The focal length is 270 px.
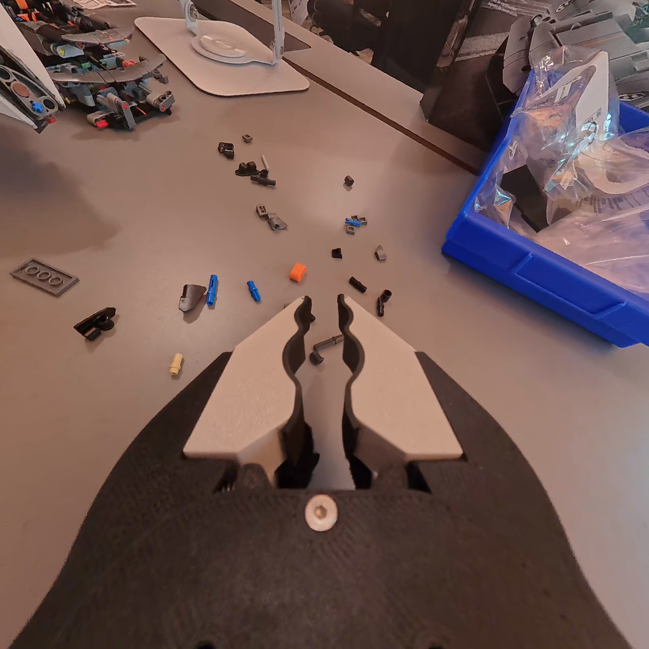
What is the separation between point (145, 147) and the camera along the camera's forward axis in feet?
0.85

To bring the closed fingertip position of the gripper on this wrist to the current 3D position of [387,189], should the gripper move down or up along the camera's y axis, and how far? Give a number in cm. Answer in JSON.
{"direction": "up", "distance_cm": 13.9}

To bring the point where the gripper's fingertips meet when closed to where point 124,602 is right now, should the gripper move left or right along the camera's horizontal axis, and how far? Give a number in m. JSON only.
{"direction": "left", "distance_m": 0.030}

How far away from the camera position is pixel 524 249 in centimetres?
21.5

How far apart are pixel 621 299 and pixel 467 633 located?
10.71 inches

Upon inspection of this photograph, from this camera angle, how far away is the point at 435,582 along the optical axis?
0.04 metres

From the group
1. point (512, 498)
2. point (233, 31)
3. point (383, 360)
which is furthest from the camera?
point (233, 31)

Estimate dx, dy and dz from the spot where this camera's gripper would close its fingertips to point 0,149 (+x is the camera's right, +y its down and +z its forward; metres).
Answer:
(-0.261, -0.126, 0.066)

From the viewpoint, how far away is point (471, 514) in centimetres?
4.9

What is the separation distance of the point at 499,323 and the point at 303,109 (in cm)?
36.4

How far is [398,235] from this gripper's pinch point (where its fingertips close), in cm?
16.0

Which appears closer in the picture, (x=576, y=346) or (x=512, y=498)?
(x=512, y=498)

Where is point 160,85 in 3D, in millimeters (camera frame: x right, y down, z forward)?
(-193, -282, 321)

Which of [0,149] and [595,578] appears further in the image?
[0,149]

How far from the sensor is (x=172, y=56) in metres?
0.35

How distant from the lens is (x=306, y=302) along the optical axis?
0.13 m

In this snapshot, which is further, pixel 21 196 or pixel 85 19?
pixel 85 19

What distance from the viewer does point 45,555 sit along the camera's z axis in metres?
0.11

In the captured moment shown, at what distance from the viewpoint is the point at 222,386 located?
0.08 metres

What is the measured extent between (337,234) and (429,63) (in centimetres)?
112.8

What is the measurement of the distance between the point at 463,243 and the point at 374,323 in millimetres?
175

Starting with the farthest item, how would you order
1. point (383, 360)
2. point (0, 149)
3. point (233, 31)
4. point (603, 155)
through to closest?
1. point (233, 31)
2. point (603, 155)
3. point (0, 149)
4. point (383, 360)

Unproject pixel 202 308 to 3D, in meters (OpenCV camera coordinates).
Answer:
(-0.084, -0.011, 0.187)

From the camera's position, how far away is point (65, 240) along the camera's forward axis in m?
0.19

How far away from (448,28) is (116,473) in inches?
51.85

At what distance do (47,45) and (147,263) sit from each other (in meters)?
0.21

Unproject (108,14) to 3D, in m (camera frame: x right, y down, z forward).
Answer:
(-0.304, -0.437, 0.383)
